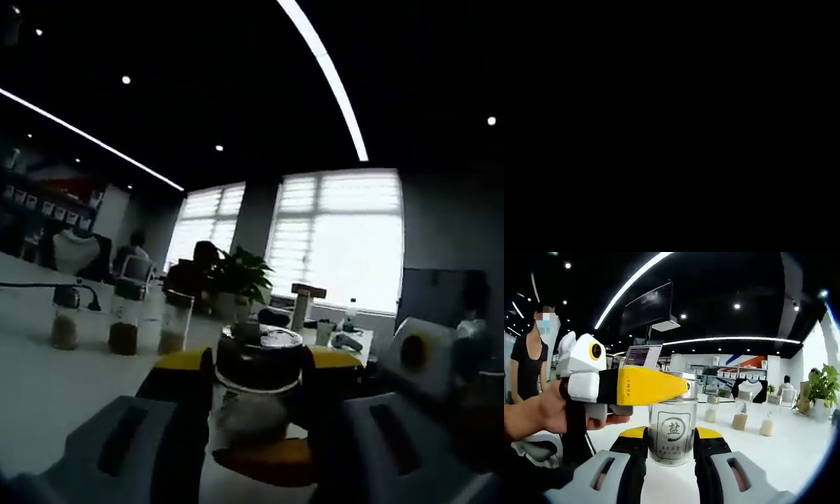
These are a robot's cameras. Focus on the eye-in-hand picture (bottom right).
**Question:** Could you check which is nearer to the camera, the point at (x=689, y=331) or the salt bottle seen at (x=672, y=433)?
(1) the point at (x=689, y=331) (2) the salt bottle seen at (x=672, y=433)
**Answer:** 2

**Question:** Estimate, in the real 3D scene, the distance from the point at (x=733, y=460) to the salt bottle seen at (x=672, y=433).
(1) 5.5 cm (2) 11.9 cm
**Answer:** 1

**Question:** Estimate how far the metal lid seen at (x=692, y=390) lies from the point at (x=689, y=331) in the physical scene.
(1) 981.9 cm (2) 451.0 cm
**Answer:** 2

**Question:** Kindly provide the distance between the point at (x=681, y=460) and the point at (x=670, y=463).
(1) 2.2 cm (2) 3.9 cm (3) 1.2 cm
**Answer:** 3

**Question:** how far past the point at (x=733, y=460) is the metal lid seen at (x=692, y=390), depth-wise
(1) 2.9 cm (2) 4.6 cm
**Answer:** 2

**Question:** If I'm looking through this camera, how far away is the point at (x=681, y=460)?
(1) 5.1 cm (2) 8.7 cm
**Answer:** 2

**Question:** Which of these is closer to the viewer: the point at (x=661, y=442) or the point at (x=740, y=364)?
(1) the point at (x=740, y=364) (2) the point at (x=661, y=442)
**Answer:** 2

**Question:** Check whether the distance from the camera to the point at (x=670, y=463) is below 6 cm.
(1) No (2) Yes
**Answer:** 1

